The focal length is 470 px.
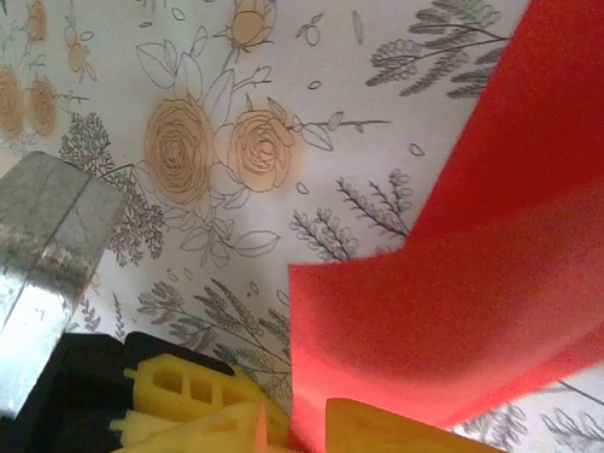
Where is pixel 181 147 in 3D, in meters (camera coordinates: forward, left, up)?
(0.174, 0.045, 0.029)

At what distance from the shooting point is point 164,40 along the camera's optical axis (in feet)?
0.56

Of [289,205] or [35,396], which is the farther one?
[289,205]

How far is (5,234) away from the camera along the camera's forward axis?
80 mm

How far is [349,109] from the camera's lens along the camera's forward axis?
130 mm

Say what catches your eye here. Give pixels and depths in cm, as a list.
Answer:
- paper (504, 256): 10.6 cm

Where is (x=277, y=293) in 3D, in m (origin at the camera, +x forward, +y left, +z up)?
(0.155, 0.008, -0.022)

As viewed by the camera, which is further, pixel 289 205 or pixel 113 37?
pixel 113 37

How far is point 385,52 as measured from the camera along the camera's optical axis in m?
0.12

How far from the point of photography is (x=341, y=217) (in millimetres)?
136

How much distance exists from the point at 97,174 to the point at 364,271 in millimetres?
143

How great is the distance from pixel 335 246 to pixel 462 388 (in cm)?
5.1

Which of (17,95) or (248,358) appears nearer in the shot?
(248,358)

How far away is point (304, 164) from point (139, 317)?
115 millimetres

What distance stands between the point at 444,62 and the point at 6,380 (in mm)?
117

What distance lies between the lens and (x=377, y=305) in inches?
4.92

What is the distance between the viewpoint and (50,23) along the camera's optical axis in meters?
0.22

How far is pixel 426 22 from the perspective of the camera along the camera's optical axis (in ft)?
0.37
